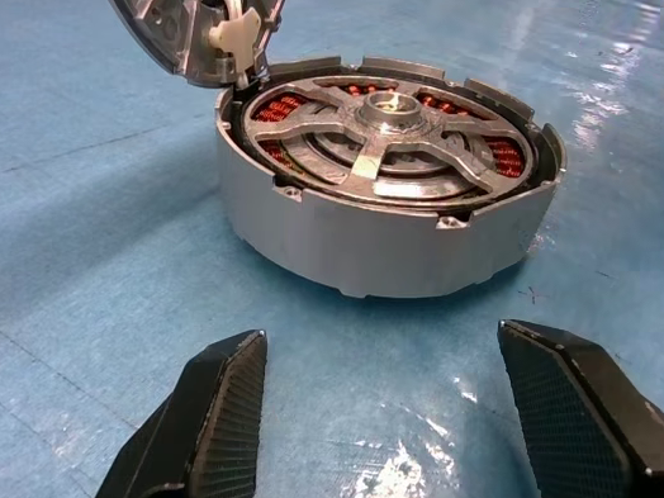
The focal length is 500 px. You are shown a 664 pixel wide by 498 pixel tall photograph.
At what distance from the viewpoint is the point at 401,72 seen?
0.178 meters

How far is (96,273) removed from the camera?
0.127 m

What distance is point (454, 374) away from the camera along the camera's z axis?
0.116 meters

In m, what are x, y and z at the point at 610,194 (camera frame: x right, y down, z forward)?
(0.108, -0.021, 0.194)

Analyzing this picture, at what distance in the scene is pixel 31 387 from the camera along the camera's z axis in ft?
0.333

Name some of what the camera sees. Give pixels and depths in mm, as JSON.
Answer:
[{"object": "spoked rotor", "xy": [382, 140], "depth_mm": 134}, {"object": "housing", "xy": [387, 221], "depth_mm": 102}]

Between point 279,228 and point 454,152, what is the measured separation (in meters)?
0.053

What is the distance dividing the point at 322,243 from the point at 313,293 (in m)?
0.025

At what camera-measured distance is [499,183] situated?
0.127 metres

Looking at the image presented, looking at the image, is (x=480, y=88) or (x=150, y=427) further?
(x=480, y=88)

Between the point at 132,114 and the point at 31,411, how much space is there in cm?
12.9

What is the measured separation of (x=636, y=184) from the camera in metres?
0.204

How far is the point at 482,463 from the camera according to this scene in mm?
98

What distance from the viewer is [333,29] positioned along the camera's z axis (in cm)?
30.8

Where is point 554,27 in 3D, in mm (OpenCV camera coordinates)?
(170, -169, 385)

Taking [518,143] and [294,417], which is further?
[518,143]

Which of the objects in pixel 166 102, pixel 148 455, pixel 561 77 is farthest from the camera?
pixel 561 77
